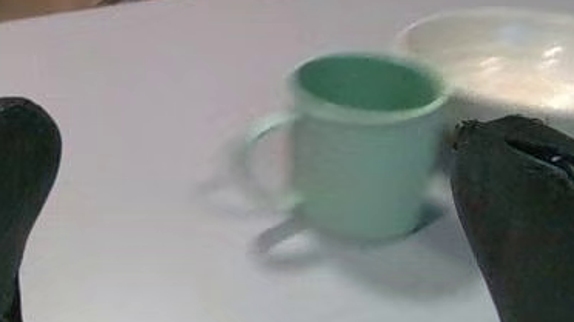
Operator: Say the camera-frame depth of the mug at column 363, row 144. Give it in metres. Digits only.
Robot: 0.316
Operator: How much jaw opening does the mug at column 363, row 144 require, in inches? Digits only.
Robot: 3.7
